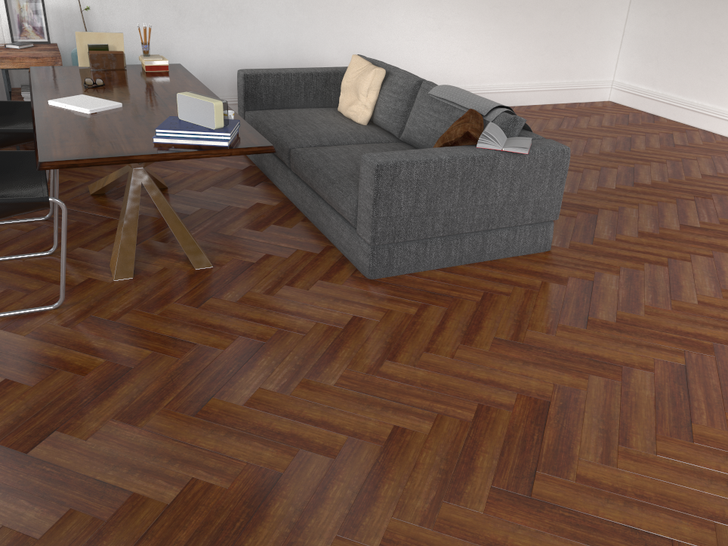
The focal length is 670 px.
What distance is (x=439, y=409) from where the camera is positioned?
2626 millimetres

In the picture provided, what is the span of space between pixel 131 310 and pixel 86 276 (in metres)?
0.47

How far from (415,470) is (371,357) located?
0.71 metres

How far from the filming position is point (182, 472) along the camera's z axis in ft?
7.37

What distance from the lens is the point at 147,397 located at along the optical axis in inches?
102

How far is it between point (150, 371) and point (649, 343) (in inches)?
89.3

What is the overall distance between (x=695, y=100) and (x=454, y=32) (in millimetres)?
2722

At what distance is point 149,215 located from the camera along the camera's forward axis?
14.0 ft

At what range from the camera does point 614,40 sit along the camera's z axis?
8.05 metres

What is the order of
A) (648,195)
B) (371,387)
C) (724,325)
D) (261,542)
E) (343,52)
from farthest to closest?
(343,52) → (648,195) → (724,325) → (371,387) → (261,542)

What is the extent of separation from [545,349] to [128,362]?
1.84 m

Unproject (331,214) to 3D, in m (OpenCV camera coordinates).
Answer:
(-0.19, -0.34, 3.97)

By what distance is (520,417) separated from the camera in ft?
8.56

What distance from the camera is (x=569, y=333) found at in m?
3.21

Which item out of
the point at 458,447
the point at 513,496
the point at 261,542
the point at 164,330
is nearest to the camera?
the point at 261,542

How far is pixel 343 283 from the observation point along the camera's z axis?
3.56 meters

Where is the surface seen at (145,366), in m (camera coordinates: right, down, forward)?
(-0.91, 0.39, 2.78)

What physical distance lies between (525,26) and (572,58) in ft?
2.68

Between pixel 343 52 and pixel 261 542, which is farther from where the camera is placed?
pixel 343 52

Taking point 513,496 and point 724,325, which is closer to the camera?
point 513,496

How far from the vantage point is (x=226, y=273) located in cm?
359

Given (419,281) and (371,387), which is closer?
(371,387)

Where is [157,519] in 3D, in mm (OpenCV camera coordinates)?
(-641, 764, 2060)
